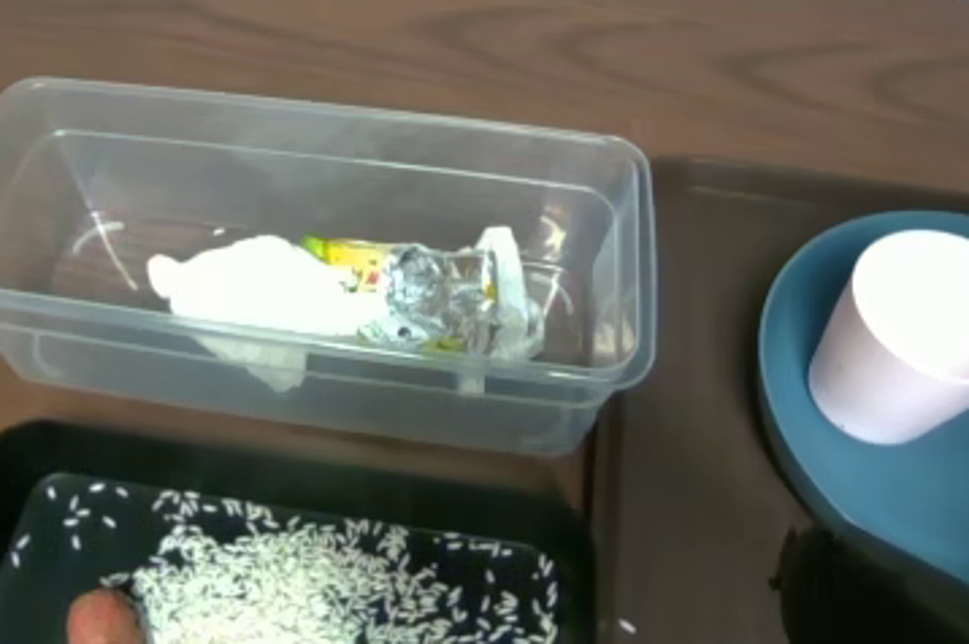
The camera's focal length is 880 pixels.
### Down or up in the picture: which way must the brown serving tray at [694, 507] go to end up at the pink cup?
up

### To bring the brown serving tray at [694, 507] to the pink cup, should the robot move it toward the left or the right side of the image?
right

